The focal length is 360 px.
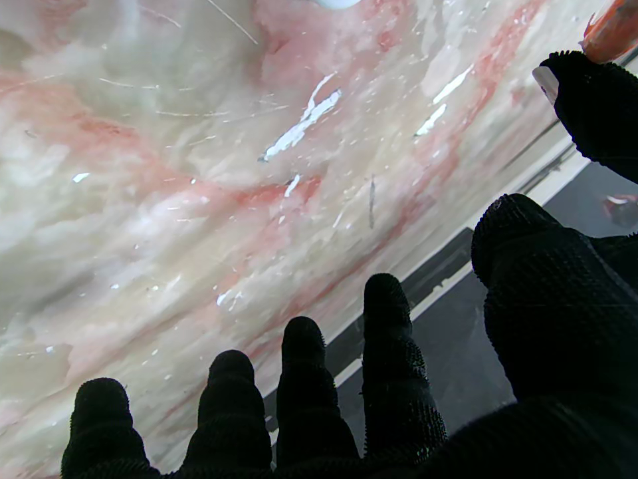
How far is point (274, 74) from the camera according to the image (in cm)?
15.8

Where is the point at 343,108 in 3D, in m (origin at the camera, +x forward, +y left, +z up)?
(0.210, -0.014, 0.075)

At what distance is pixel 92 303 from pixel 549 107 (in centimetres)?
67.7

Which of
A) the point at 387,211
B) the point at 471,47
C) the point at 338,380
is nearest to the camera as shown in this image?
the point at 471,47

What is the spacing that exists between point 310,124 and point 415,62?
86mm

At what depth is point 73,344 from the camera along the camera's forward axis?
189 mm

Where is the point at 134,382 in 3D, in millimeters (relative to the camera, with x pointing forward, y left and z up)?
(264, 136, -105)

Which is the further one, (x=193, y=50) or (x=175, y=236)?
(x=175, y=236)

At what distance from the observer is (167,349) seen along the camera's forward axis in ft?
0.867

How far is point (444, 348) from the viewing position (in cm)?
52.0

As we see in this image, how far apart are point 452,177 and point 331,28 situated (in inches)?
13.80

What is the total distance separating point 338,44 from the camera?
173 millimetres

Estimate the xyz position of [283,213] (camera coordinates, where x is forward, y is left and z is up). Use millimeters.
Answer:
(244, 24, 17)

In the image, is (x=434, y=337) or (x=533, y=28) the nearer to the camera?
(x=533, y=28)

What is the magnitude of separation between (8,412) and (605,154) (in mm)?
287

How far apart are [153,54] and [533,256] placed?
4.90 inches

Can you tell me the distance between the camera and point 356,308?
567 millimetres

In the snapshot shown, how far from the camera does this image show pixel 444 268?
586mm

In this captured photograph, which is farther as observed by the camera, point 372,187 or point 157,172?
point 372,187

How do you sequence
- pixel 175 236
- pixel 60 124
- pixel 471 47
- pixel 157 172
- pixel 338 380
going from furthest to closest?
pixel 338 380
pixel 471 47
pixel 175 236
pixel 157 172
pixel 60 124

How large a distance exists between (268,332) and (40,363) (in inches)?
9.07

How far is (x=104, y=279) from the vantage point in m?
0.173

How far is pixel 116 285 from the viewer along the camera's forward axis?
18.2 cm
